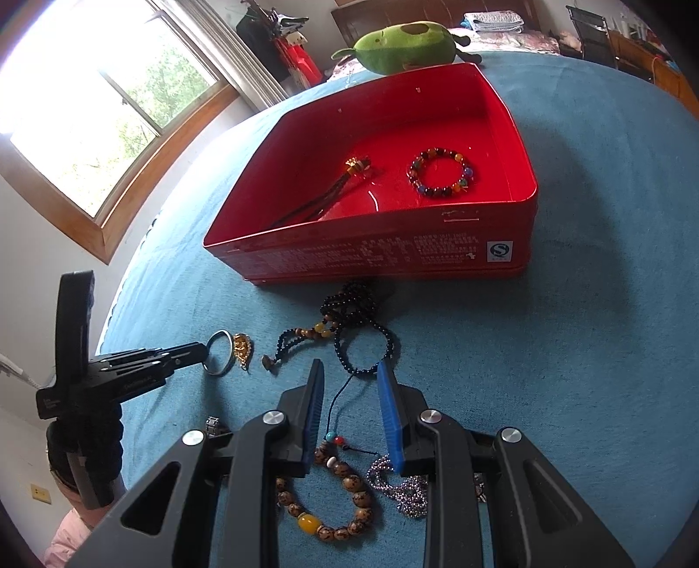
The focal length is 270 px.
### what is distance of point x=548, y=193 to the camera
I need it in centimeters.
15.8 centimeters.

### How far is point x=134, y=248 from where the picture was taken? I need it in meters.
1.053 meters.

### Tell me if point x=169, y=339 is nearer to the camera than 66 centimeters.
Yes.

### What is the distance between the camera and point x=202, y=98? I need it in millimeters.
1248 millimeters.

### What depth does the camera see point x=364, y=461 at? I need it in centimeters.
14.1 centimeters.

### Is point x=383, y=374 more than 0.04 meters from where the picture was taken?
Yes.

